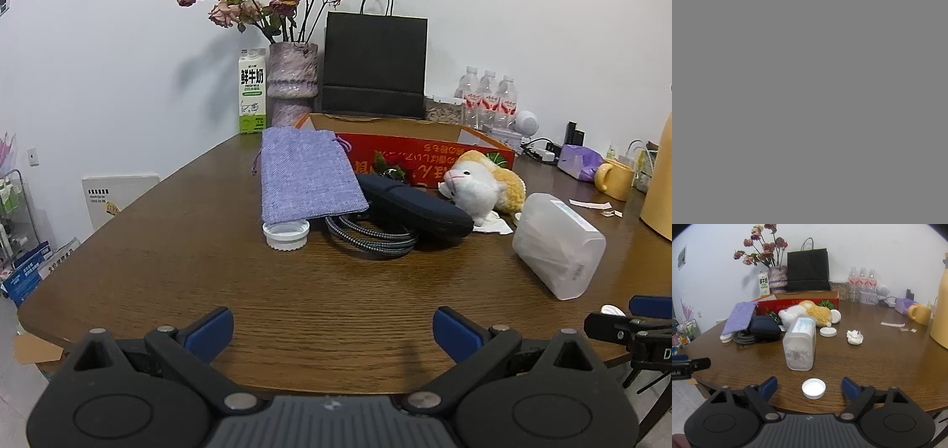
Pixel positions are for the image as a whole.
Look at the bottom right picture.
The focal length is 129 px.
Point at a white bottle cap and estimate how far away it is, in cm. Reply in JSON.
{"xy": [814, 388], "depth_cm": 15.8}
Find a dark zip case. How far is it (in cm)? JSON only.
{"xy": [765, 327], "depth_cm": 27.3}
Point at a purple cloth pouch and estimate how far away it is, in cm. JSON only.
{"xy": [740, 318], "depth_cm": 34.1}
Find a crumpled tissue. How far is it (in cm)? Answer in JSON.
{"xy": [855, 337], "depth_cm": 26.0}
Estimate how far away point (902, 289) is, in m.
0.651
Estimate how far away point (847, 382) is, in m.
0.119
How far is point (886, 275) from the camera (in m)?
0.643
